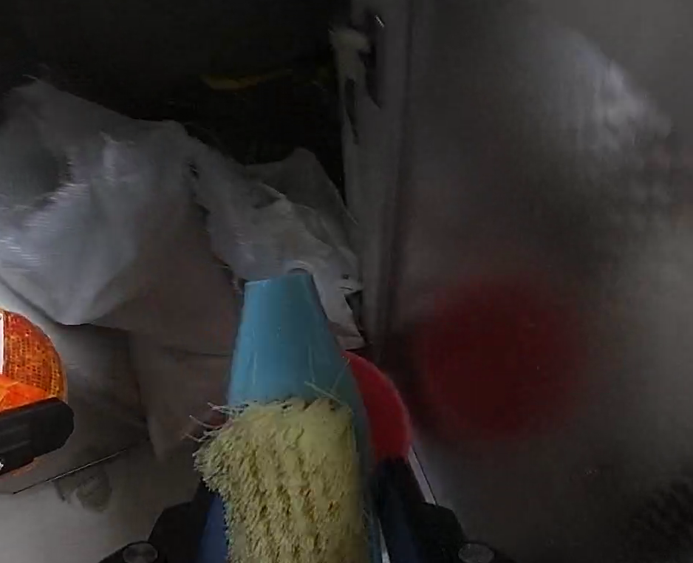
Find a scrubbing brush and give the pixel. It may not be in the frame, in which case answer 'N/A'.
Answer: (297,514)
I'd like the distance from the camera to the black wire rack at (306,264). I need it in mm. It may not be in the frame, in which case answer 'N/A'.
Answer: N/A
